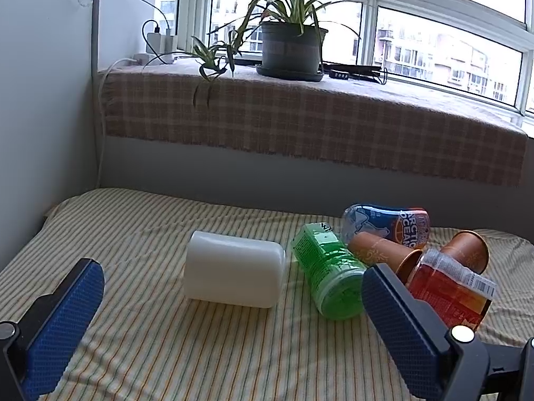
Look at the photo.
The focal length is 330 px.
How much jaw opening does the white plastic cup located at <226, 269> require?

0.09 metres

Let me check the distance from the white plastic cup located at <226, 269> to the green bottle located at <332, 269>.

0.10 metres

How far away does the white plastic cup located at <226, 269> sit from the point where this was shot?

0.30 metres

